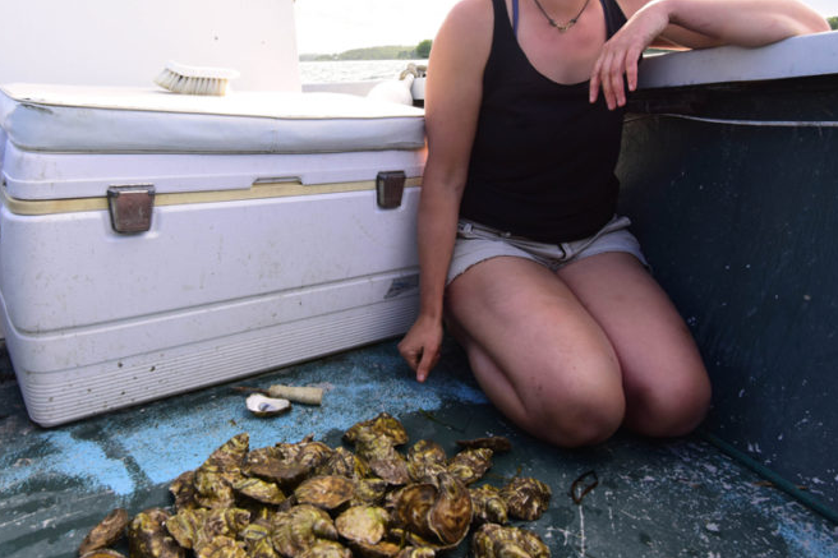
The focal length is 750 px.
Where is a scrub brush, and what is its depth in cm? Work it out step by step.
Location: (194, 78)
Endpoints: (152, 79), (236, 77)
Span in the image = sqrt((236 - 152)^2 + (79 - 77)^2) = 84 px
True span ≈ 15.3 cm
Distance = focal length * true span / span in the image = 750 * 15.3 / 84 = 136.6 cm
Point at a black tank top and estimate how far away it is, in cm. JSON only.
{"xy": [542, 146], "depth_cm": 136.3}
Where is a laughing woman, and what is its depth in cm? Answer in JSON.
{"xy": [561, 164], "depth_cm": 138.0}
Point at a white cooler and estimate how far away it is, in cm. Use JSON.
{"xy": [193, 234], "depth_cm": 123.1}
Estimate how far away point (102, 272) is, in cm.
116.6
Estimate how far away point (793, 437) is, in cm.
111.7
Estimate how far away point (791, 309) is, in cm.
113.5
